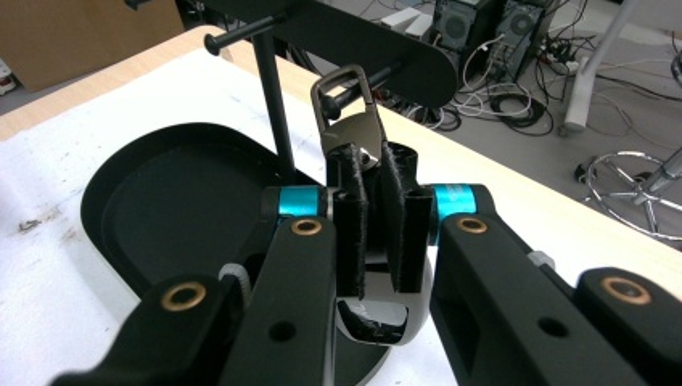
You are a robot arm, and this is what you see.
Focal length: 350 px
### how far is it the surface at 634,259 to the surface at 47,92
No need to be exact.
Best guess: 198 cm.

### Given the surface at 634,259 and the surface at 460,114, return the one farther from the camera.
The surface at 460,114 lies farther out.

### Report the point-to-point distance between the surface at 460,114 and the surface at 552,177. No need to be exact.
Around 42 cm.

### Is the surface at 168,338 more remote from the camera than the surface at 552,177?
No.

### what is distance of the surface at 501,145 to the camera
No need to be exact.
About 130 cm from the camera.

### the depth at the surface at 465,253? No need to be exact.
That's 7 cm.

